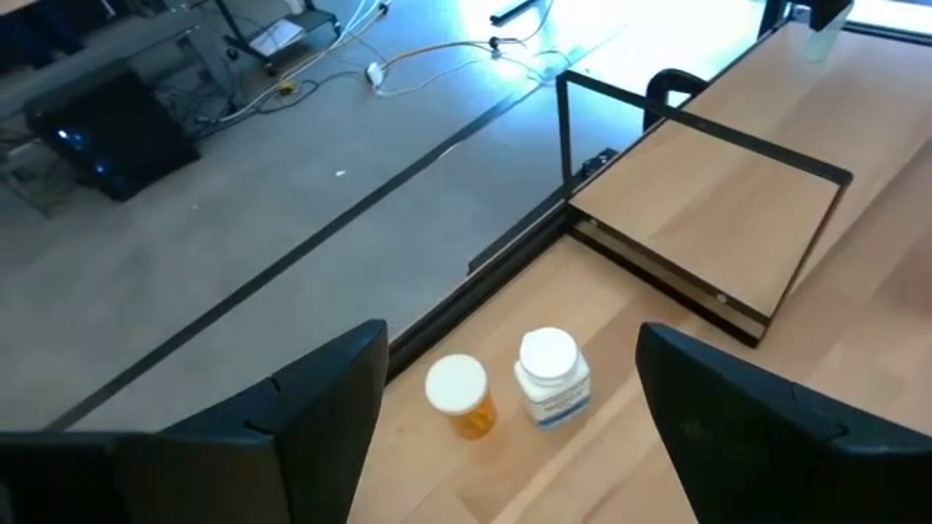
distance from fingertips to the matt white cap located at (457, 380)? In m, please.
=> 0.239 m.
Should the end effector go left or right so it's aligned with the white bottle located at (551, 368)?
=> Right.
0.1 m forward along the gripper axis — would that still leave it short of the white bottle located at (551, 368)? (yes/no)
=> Yes.
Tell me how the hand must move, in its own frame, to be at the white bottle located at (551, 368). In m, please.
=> 0.043 m to the right, then 0.116 m down, then 0.175 m forward.
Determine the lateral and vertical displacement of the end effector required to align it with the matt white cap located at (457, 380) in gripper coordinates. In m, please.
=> 0.020 m to the left, then 0.137 m down.
